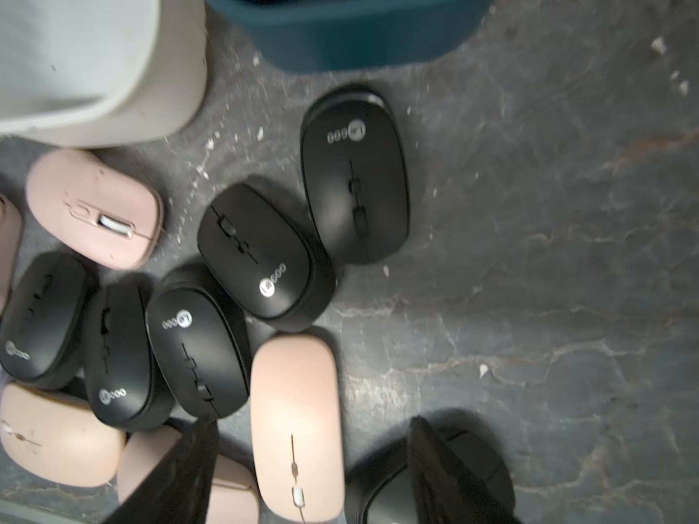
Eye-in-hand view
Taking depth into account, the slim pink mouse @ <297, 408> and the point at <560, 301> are 16.5 centimetres apart.
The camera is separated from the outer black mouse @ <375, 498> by 17.1 centimetres.
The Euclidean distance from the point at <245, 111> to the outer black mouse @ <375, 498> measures 24.0 centimetres.
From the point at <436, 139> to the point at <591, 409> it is 17.3 centimetres.
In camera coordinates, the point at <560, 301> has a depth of 18.6 centimetres.
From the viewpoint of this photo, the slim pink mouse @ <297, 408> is 17.6 centimetres away.
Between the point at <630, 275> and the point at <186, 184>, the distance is 27.9 centimetres.
